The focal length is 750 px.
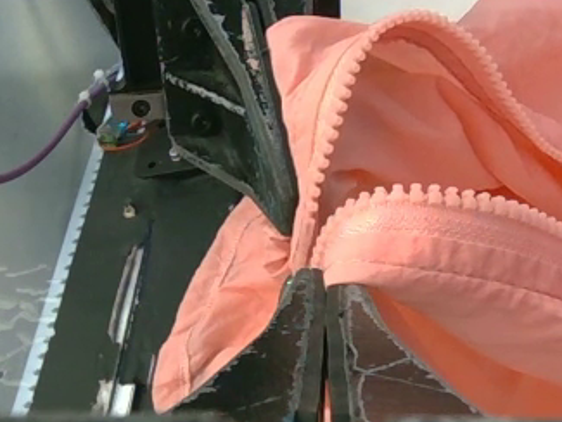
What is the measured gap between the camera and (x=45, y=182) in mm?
581

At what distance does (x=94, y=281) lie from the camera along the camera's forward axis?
0.501 m

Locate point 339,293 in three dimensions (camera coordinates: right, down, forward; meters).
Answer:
(0.010, 0.014, 0.127)

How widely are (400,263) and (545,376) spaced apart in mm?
56

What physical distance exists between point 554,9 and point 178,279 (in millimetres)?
275

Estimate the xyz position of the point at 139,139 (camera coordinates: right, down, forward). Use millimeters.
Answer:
(-105, -54, 570)

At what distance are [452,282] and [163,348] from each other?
325mm

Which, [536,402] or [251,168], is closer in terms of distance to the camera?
[536,402]

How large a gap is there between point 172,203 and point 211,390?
0.442m

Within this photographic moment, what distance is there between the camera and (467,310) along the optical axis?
149 mm

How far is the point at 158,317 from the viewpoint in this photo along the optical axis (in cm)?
46.4

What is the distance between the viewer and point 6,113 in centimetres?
65.8

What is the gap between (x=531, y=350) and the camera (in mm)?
161

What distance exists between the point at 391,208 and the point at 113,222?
40.9 centimetres

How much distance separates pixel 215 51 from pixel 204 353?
0.241 m

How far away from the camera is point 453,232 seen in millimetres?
143

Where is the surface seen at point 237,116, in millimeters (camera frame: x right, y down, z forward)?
(-12, -27, 217)

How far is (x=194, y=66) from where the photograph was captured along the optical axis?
0.236 m

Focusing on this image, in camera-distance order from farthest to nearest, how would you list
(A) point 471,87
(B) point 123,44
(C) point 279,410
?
(B) point 123,44 > (A) point 471,87 > (C) point 279,410

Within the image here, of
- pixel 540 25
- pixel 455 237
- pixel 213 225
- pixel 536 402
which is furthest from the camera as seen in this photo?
pixel 213 225

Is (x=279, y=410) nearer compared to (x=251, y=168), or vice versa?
(x=279, y=410)

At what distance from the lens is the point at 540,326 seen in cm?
15.7

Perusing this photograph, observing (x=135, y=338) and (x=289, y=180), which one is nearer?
(x=289, y=180)
